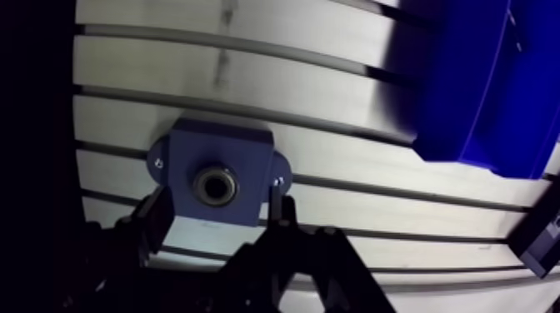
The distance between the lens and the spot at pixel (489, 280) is 36.5 cm.
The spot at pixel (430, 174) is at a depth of 27.4 cm.
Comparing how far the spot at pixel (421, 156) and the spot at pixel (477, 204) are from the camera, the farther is the spot at pixel (477, 204).
